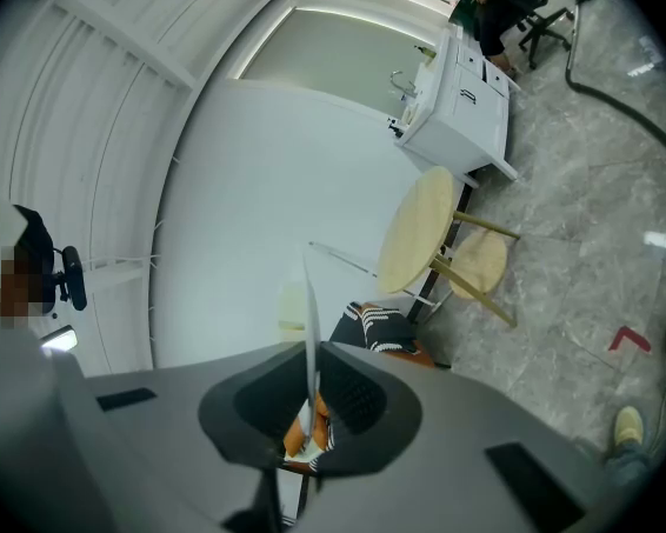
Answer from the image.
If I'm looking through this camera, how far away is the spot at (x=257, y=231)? Maybe 129.0 centimetres.
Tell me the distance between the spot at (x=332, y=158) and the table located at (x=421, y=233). Estimated: 94.4 centimetres.
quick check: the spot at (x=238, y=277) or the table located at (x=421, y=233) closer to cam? It looks like the table located at (x=421, y=233) is nearer.
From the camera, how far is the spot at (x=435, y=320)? Maybe 119.9 centimetres.
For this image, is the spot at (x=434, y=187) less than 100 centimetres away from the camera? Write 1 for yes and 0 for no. 1
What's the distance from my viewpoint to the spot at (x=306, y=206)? About 124.1 centimetres.
